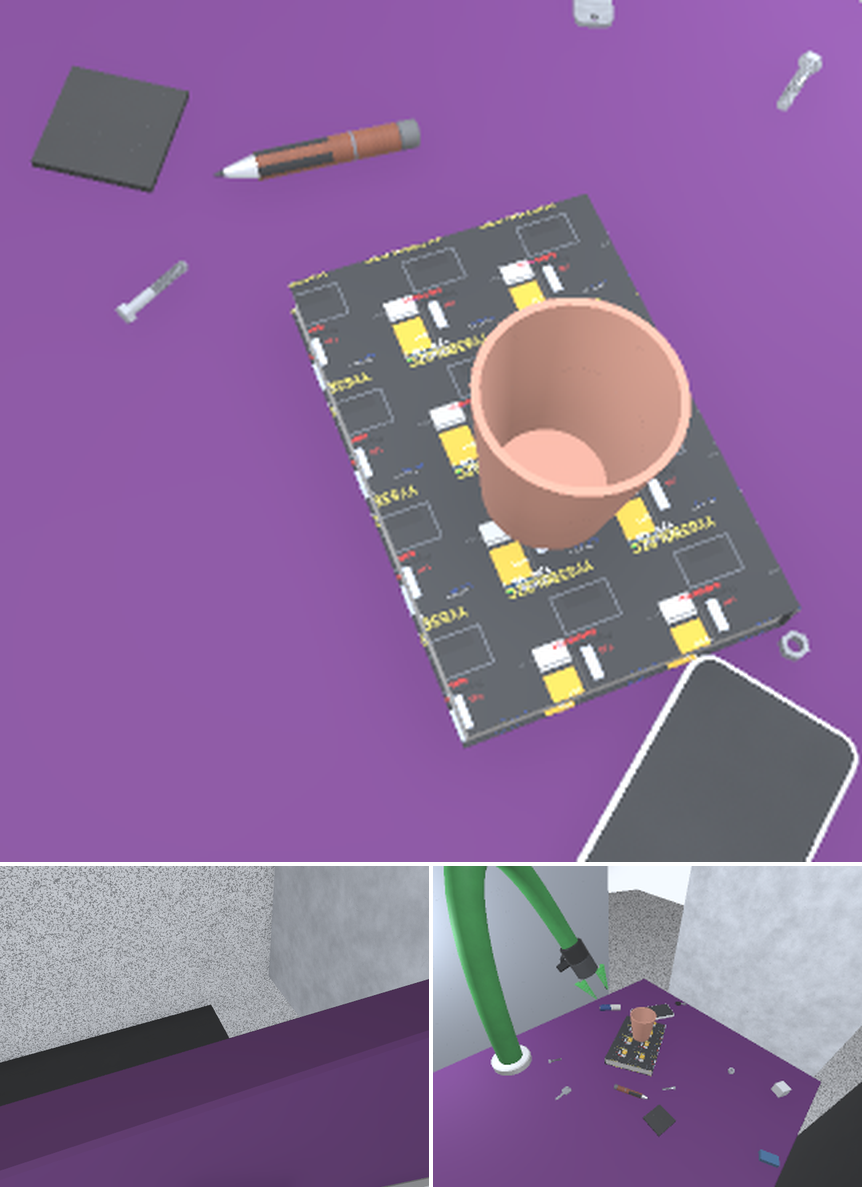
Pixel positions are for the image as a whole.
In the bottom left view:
Looking through the camera, pixel (222, 1086) is about 15 cm away.
Looking through the camera, pixel (292, 921) is about 108 cm away.
Looking through the camera, pixel (295, 1109) is about 17 cm away.
Looking through the camera, pixel (259, 1177) is about 20 cm away.
Looking through the camera, pixel (348, 940) is about 87 cm away.
Looking through the camera, pixel (264, 924) is about 121 cm away.
Pixel (348, 940) and pixel (222, 1086) sit about 79 cm from each other.
